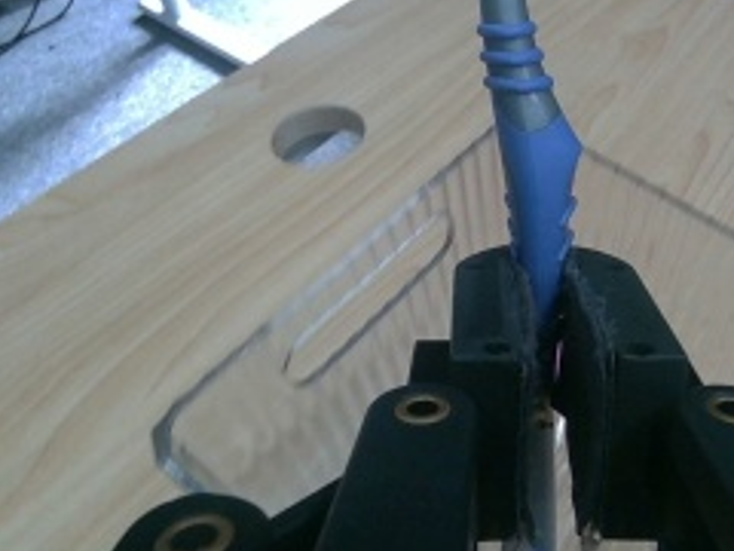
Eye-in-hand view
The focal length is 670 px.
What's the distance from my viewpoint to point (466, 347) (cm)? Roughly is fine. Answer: 8 cm
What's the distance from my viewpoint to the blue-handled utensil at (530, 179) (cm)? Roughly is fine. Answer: 9 cm
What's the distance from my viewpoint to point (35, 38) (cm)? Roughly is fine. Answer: 177 cm
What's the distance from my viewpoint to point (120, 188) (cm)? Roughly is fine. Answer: 36 cm
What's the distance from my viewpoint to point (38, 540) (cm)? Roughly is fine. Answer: 24 cm
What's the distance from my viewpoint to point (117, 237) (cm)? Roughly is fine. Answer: 33 cm
